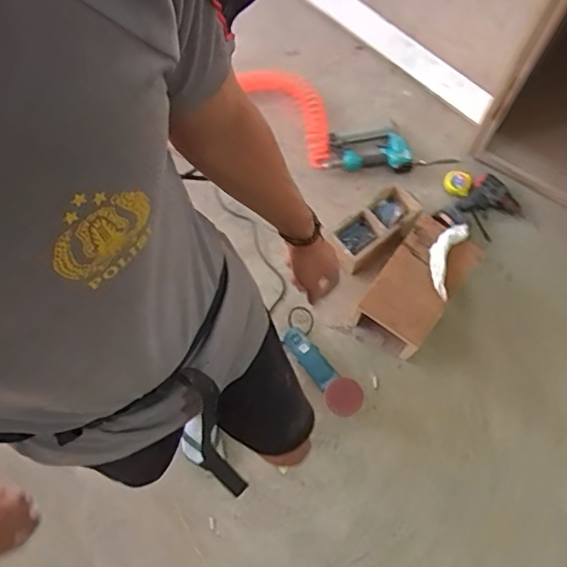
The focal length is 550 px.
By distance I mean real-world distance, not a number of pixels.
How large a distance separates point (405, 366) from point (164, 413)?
1.128 m

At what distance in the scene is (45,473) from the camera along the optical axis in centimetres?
145.9

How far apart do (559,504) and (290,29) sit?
1783 millimetres

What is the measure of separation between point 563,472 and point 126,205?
1.551m

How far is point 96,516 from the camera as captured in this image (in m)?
1.452

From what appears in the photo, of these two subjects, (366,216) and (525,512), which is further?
(366,216)

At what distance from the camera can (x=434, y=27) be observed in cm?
201.8

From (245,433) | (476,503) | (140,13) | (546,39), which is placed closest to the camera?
(140,13)

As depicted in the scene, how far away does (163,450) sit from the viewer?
0.839 metres

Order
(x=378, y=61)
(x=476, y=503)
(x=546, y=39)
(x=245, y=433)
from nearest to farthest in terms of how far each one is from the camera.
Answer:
(x=245, y=433)
(x=476, y=503)
(x=546, y=39)
(x=378, y=61)

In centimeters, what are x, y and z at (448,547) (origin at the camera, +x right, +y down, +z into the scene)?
(42.1, 67.5, 140.1)

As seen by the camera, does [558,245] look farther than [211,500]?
Yes

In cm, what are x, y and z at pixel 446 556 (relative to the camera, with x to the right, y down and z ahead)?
(41.7, 70.0, 140.2)

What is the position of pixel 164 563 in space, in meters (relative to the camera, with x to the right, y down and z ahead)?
(-0.311, 0.732, 1.433)

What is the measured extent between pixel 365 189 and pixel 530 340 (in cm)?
66.6

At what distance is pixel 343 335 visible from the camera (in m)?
1.602

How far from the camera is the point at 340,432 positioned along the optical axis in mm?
1483

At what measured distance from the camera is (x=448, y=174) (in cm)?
178.8

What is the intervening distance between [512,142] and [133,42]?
174.2cm

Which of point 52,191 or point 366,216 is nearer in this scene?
point 52,191

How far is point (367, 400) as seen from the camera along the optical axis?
1.528 metres

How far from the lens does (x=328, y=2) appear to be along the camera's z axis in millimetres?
2043

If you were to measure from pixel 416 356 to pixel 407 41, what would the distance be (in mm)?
1164
